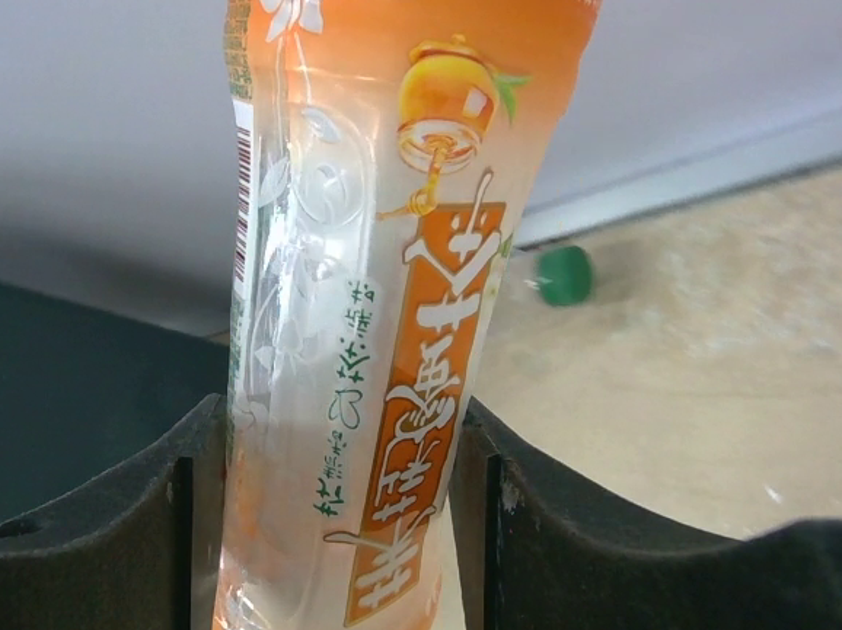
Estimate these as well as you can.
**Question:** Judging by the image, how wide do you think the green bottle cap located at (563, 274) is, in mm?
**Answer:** 29

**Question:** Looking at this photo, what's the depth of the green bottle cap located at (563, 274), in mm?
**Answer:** 316

